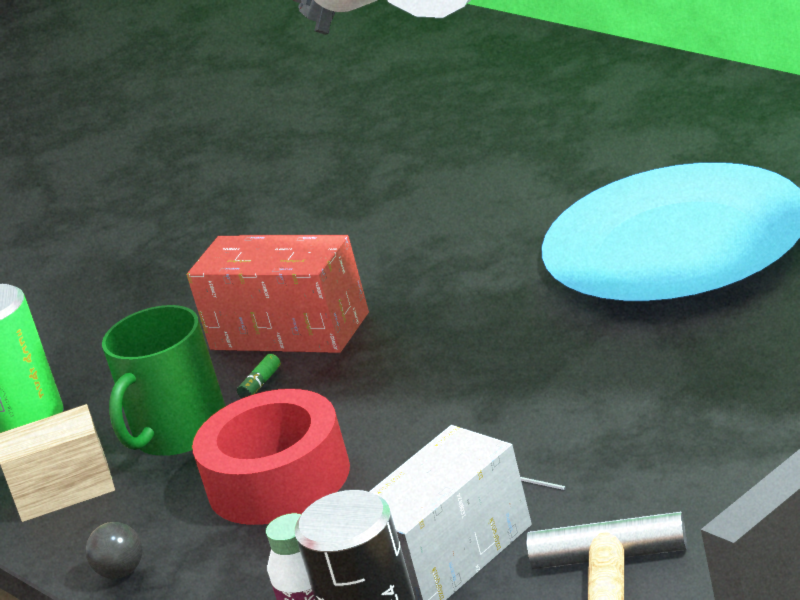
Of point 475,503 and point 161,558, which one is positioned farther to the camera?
point 161,558

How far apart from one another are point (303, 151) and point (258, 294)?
38.9cm

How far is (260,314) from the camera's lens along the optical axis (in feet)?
6.589

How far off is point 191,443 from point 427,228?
36.0 cm

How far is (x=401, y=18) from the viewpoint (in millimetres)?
2593

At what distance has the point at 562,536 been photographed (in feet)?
5.443

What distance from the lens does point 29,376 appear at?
6.453 ft

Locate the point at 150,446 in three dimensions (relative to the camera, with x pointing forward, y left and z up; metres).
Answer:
(1.922, 0.204, -0.120)

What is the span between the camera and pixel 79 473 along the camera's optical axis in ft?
6.159

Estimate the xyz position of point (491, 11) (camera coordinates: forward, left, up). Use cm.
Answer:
(255.4, -10.0, 31.4)

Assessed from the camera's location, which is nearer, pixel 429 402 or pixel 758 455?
pixel 758 455

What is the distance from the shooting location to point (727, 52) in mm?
2314

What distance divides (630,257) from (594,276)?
46mm

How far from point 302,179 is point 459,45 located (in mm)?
292

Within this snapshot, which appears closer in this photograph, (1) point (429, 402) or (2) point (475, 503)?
(2) point (475, 503)

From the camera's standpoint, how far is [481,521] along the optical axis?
66.11 inches

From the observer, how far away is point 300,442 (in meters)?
1.800
